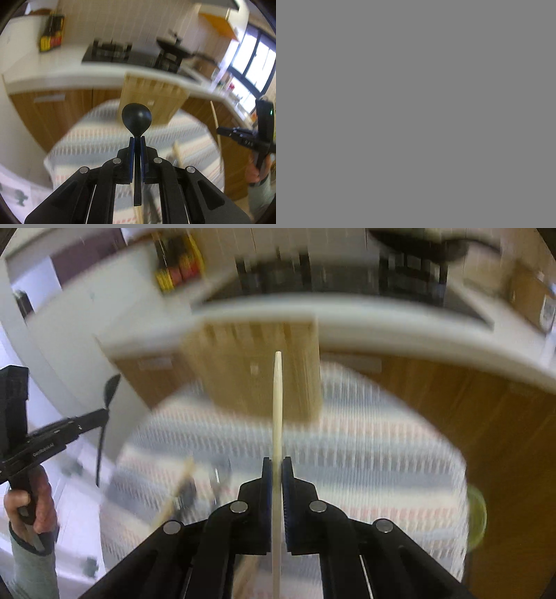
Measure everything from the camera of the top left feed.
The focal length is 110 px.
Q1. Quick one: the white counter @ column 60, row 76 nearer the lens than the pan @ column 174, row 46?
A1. Yes.

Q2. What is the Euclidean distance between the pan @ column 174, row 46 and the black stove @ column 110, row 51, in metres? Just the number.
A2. 0.380

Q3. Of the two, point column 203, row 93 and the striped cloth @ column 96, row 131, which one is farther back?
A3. point column 203, row 93

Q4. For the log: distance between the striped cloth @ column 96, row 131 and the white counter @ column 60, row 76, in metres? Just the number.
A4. 0.208

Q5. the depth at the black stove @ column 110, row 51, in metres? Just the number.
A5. 0.471

